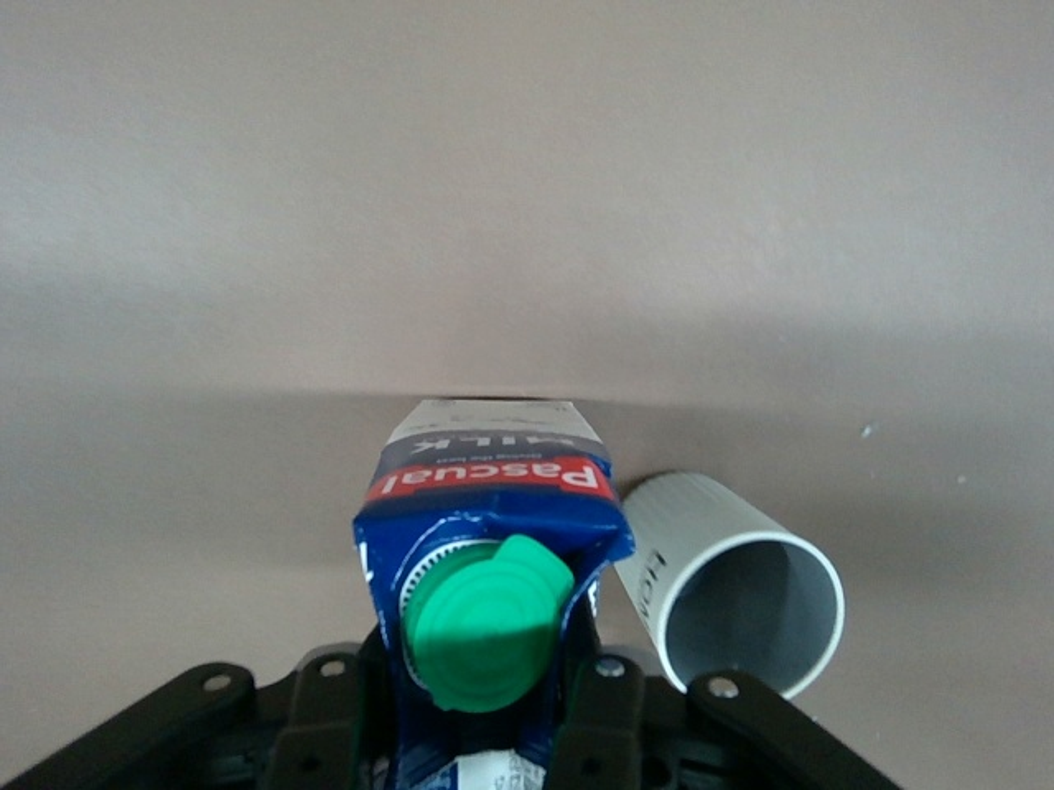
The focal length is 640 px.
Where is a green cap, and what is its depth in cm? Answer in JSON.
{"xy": [478, 622], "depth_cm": 12.1}
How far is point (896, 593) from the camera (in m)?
0.373
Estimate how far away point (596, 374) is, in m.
0.329
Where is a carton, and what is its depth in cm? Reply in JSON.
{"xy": [488, 492], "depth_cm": 13.2}
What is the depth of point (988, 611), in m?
0.383
